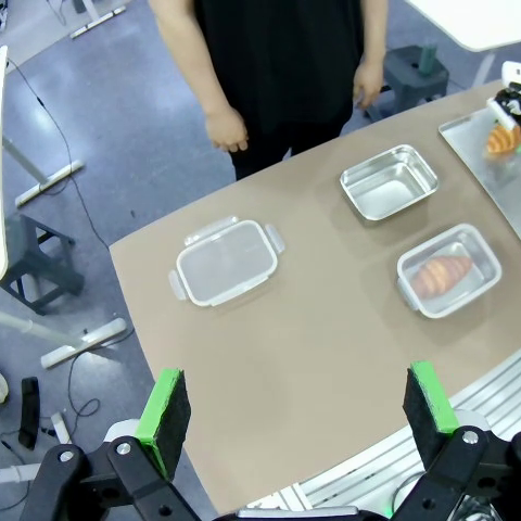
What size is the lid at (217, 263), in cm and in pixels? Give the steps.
Physical size ≈ 20.3 cm
Edge pixels: (181, 282), (272, 236)
Apparent size = √((272 − 181)² + (282 − 236)²) = 102 px
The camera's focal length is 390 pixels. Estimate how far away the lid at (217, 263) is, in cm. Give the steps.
Depth = focal length × physical size ÷ apparent size = 390 × 20.3 ÷ 102 = 77.6 cm
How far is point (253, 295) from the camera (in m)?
0.748
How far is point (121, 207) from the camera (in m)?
1.830
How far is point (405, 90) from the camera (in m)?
1.539
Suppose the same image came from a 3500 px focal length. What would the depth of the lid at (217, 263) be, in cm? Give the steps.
Depth = focal length × physical size ÷ apparent size = 3500 × 20.3 ÷ 102 = 696.6 cm
